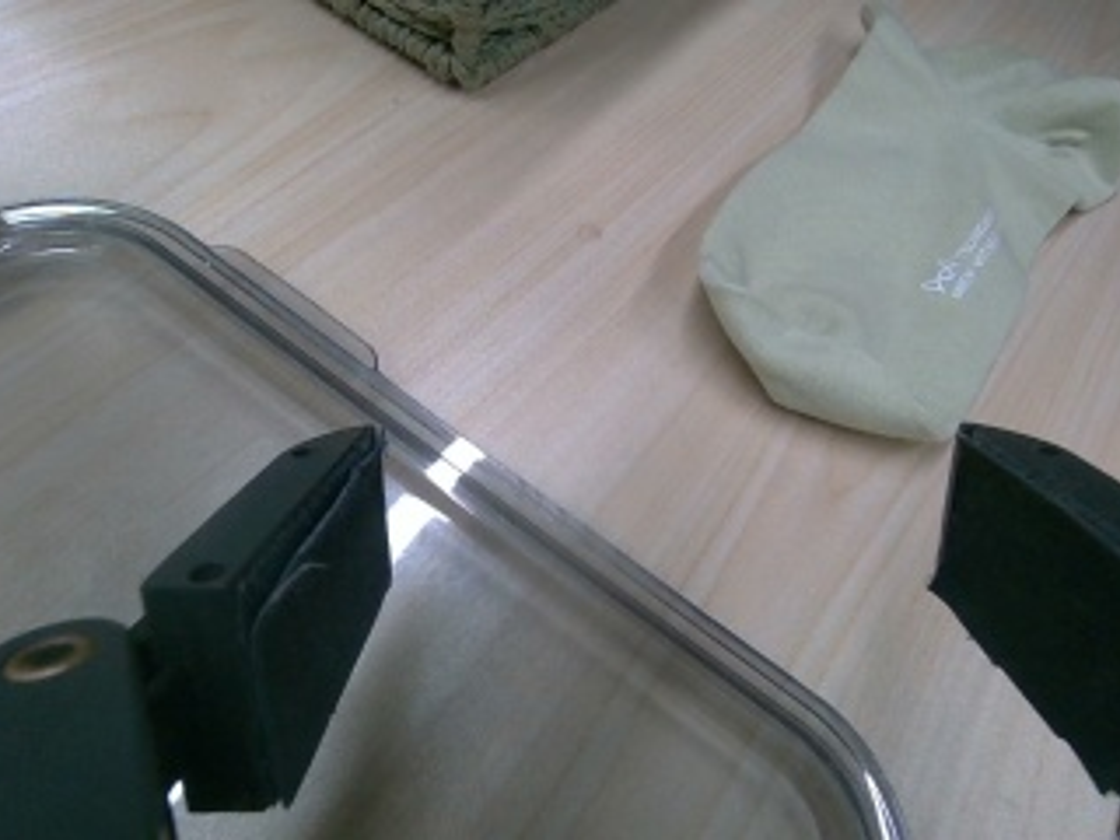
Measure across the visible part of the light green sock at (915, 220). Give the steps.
True size ≈ 7.5 cm
Edges: (792, 139), (1022, 291)
Apparent size = √((1022 − 792)² + (291 − 139)²) = 276 px
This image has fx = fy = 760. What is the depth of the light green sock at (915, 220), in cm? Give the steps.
Distance = focal length × true size ÷ apparent size = 760 × 7.5 ÷ 276 = 20.7 cm
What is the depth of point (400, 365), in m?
0.153
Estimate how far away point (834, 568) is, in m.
0.150
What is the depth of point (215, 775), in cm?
6.5
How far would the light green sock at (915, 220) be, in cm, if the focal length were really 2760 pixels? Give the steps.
Distance = focal length × true size ÷ apparent size = 2760 × 7.5 ÷ 276 = 75.0 cm
